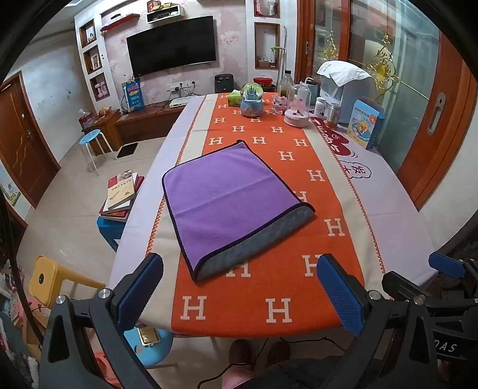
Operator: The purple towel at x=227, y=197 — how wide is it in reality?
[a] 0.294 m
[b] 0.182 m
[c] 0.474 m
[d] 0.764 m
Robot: a
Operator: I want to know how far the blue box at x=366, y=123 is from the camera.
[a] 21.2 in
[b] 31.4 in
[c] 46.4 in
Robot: a
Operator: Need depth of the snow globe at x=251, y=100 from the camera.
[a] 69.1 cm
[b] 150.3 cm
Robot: a
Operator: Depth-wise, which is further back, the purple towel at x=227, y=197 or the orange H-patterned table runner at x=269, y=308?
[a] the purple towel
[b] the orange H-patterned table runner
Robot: a
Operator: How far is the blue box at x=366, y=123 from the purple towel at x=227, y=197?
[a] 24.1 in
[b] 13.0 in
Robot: a
